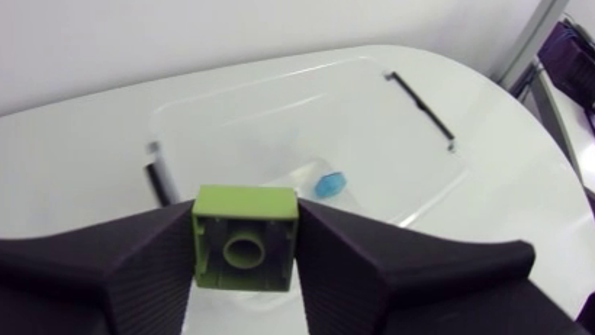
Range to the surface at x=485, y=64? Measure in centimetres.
133.5 centimetres
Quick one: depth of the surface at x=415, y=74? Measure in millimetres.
702 millimetres
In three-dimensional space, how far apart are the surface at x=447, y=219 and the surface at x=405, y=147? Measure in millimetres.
148 millimetres
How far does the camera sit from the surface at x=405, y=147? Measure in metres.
0.562 metres
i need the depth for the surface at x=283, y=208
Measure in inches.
3.9 inches
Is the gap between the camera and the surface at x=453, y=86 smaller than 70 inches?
yep
